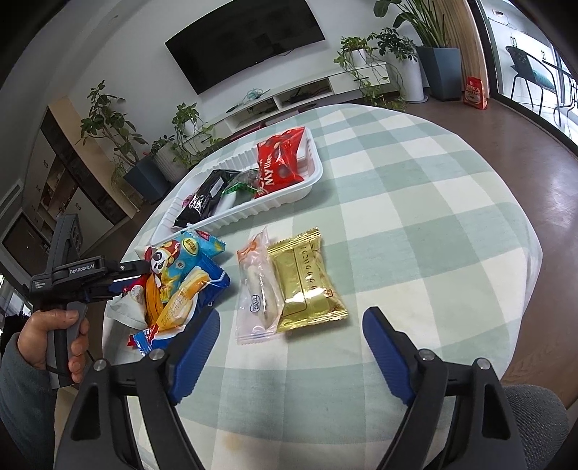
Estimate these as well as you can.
Is the gold foil packet @ x=307, y=282 less than 390 millimetres away from where the picture was taken? Write 1 for yes and 0 for no. -> 1
Of the spot at x=244, y=368 and the spot at x=343, y=376, which one is farther from the camera? -> The spot at x=244, y=368.
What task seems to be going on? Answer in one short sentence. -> Packets are being sorted between the table and a white tray using hand-held grippers.
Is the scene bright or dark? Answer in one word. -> Bright
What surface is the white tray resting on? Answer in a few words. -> A table with a checked cloth
